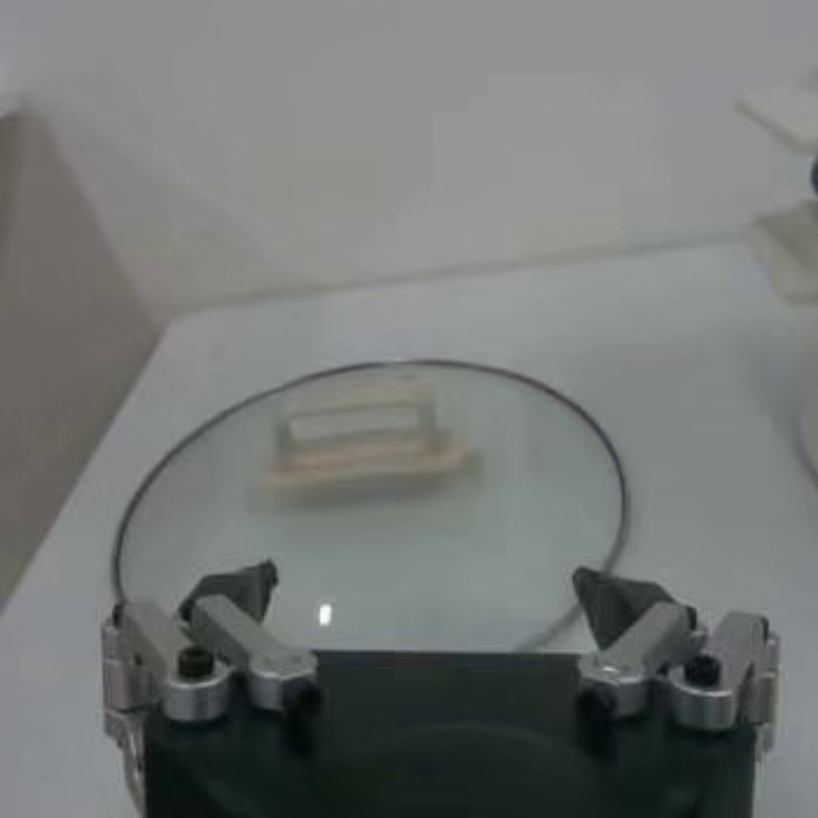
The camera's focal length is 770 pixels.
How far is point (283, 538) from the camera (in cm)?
41.1
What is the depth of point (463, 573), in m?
0.373
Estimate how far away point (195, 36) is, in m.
0.578
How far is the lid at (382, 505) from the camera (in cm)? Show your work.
Real size ~ 28.1 cm
Opposite edges: (133, 500), (626, 510)
Size in pixels = sqrt((626 - 133)**2 + (510 - 500)**2) = 493 px
Distance from the camera = focal length * real size / size in pixels = 770 * 28.1 / 493 = 43.9 cm
